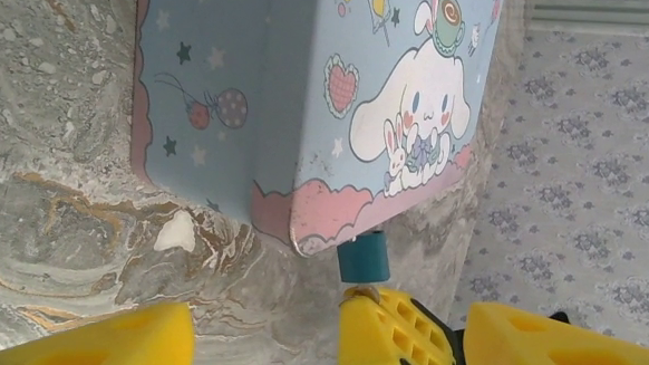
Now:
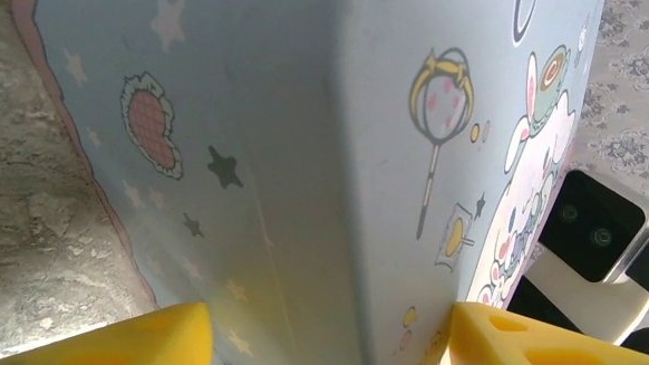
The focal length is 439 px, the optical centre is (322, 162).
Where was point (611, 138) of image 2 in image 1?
[543, 185]
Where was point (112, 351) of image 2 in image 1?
on the gripper
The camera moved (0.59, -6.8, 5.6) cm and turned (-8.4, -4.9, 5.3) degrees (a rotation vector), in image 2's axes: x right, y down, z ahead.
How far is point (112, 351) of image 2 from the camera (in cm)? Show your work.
Match in image 1: it moves with the camera, so can't triangulate
Depth: about 7.0 cm
